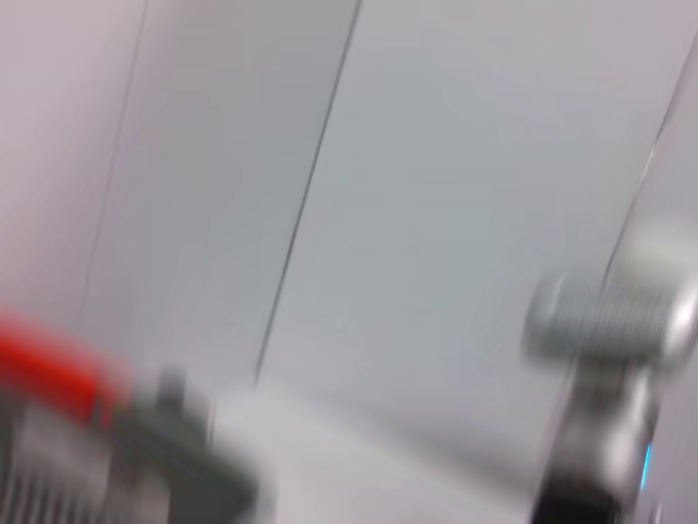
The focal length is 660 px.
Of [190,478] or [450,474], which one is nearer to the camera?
[190,478]

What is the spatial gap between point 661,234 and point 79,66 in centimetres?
63.8

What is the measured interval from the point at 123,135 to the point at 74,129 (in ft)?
0.170

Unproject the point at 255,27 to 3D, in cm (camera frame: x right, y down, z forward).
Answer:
(-8.0, -22.4, 62.7)

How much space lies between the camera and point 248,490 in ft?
0.935

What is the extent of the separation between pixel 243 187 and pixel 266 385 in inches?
10.07

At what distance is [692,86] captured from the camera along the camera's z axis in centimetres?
73.7

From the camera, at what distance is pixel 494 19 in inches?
30.76

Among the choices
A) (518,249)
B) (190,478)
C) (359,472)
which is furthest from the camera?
(518,249)

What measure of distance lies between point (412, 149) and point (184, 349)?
37.0 cm

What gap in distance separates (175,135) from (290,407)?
0.363 meters

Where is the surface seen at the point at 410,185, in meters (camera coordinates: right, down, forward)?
(0.088, -0.104, 0.844)

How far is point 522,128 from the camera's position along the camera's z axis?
31.23 inches

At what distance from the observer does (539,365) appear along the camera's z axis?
83.1 cm

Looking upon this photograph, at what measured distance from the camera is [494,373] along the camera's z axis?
2.782ft

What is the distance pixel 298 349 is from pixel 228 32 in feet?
1.528

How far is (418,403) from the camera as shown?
88.2 cm

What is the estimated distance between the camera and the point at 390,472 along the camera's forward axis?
72.5 cm

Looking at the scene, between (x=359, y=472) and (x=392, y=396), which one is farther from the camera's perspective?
(x=392, y=396)

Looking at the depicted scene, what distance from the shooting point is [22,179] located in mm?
441

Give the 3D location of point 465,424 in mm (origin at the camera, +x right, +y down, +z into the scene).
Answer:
(160, 205, 867)

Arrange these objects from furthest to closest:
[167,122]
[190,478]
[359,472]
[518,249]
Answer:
1. [518,249]
2. [359,472]
3. [167,122]
4. [190,478]

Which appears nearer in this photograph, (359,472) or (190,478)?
(190,478)
